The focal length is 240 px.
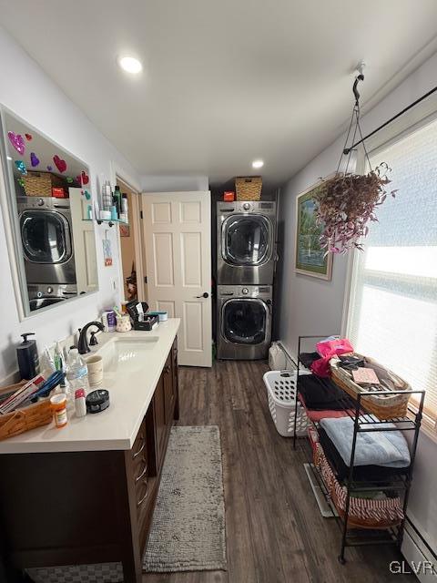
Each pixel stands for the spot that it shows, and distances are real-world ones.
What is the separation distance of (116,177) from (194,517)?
8.48 feet

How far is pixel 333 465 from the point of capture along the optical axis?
125 centimetres

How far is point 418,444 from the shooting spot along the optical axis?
1.16 metres

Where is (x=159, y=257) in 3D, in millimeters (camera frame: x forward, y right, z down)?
(2920, -720, -418)

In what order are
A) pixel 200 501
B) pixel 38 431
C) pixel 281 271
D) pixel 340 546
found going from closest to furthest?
pixel 38 431 < pixel 340 546 < pixel 200 501 < pixel 281 271

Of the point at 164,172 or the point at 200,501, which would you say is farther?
the point at 164,172

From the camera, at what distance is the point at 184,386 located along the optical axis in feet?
8.82

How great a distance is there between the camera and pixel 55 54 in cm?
109

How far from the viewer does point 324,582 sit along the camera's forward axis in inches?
42.9

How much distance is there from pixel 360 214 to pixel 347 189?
141 millimetres

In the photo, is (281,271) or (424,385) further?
(281,271)

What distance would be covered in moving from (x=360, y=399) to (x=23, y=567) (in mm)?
1570

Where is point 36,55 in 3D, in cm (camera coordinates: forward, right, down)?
(109, -83, -108)

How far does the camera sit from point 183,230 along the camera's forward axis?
2.84m

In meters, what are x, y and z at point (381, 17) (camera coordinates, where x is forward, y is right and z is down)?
(0.91, 0.62, -1.04)

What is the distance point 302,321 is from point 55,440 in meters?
2.38

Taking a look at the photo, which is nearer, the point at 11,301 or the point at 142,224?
the point at 11,301

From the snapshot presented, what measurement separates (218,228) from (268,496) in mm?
2562

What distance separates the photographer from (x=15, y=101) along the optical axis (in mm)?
1028

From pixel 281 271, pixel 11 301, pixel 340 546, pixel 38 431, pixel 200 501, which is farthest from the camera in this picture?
pixel 281 271

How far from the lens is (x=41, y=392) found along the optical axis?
0.91 m

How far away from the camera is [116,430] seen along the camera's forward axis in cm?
81

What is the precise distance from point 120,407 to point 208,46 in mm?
1576
